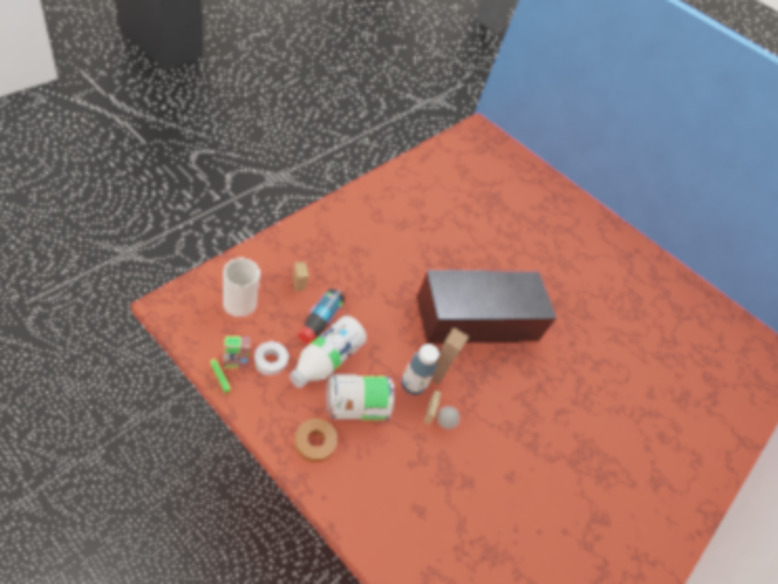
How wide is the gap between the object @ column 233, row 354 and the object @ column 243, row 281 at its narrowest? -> 0.090 m
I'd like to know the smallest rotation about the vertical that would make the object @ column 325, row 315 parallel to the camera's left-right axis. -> 63 deg
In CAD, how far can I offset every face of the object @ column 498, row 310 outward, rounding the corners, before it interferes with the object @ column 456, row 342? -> 0.046 m
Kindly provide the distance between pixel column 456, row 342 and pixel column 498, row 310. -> 0.157 m
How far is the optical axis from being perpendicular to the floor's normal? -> 52 deg
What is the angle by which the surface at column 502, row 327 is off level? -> 88 deg
